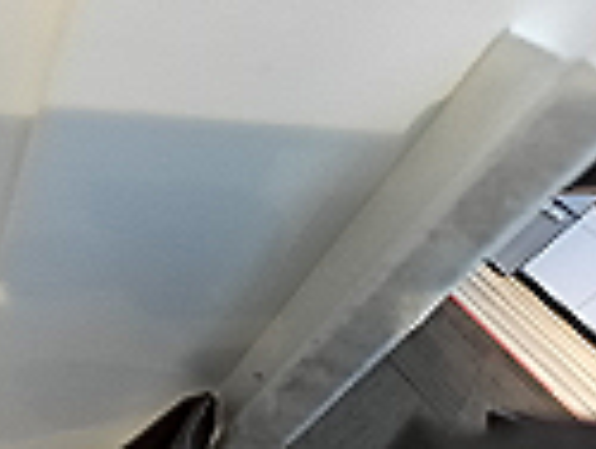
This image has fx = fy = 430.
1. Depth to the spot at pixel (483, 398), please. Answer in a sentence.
The depth of the spot at pixel (483, 398) is 1.931 m.
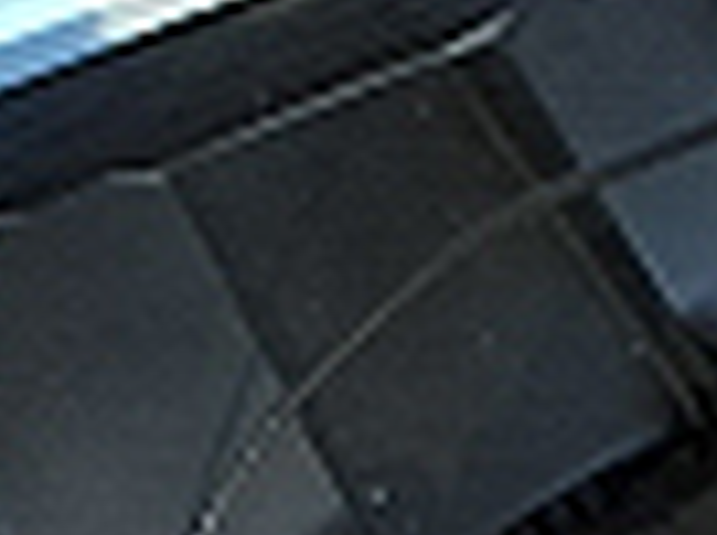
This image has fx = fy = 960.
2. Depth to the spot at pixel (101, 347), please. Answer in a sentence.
The depth of the spot at pixel (101, 347) is 0.424 m.
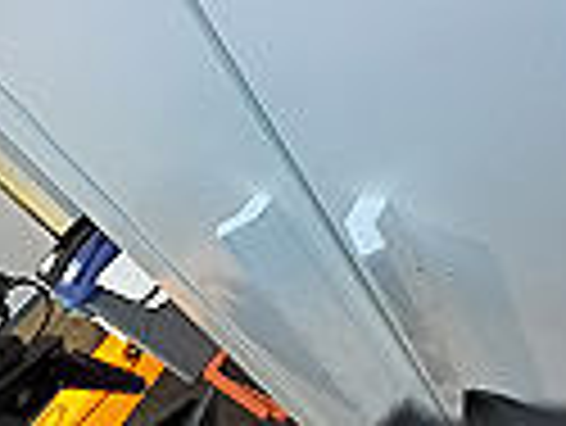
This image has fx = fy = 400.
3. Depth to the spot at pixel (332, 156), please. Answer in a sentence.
The depth of the spot at pixel (332, 156) is 0.162 m.
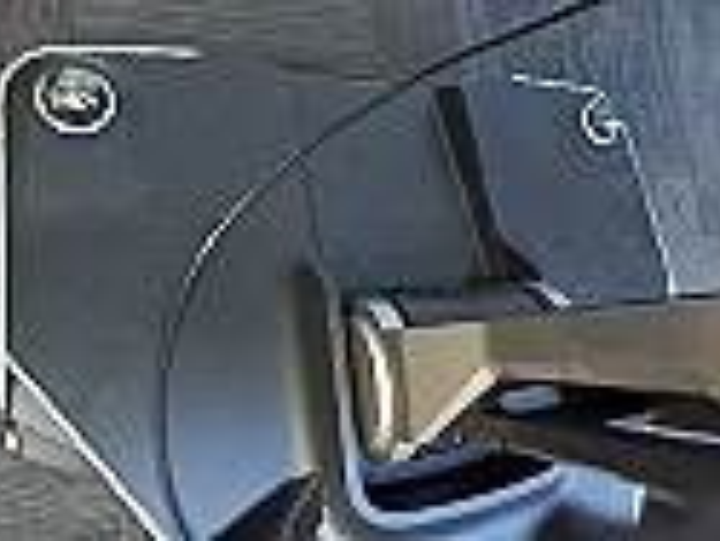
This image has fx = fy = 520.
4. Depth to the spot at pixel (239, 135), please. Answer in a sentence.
The depth of the spot at pixel (239, 135) is 0.459 m.
